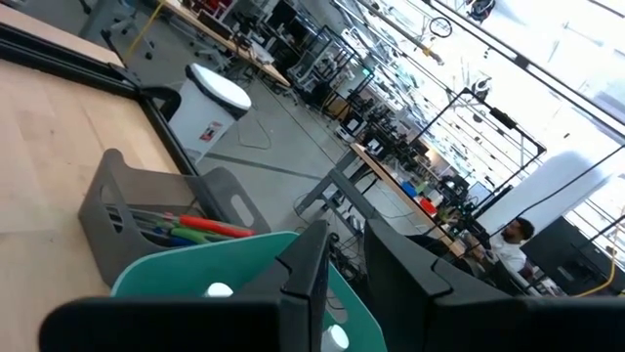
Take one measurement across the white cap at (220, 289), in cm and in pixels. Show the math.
Actual size ≈ 2.1 cm
Edges: (207, 289), (231, 289)
Size in the image = 231 - 207 = 24 px
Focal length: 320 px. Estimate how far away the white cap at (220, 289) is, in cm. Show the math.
Distance = focal length · actual size / size in the image = 320 · 2.1 / 24 = 28.0 cm
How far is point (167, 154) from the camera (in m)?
0.55
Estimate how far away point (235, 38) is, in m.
2.63
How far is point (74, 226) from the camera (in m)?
0.33
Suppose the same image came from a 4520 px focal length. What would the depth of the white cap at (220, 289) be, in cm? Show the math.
Distance = focal length · actual size / size in the image = 4520 · 2.1 / 24 = 395.5 cm
